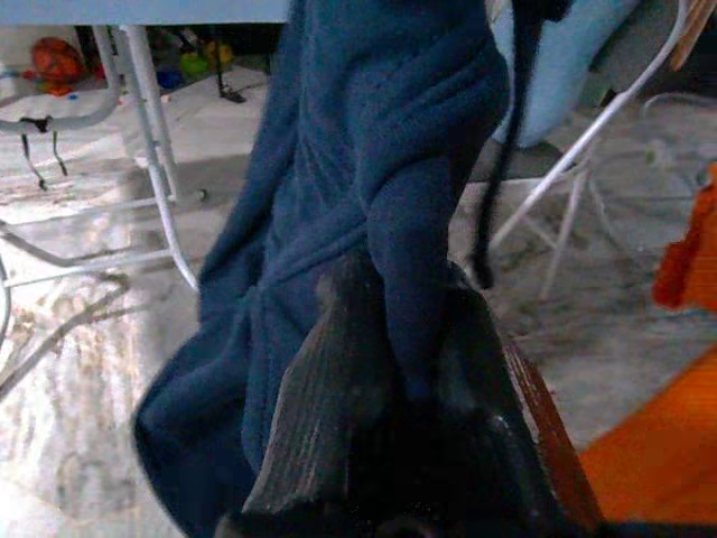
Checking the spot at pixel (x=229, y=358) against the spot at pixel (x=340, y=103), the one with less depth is the spot at pixel (x=340, y=103).
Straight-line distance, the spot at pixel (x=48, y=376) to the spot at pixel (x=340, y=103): one hundred three centimetres.
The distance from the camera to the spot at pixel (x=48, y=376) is eighty-nine centimetres.
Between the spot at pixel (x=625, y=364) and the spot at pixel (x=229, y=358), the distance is one hundred fifteen centimetres.
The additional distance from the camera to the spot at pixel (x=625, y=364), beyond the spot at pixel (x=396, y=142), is ninety-eight centimetres.
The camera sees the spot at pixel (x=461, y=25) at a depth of seven centimetres.
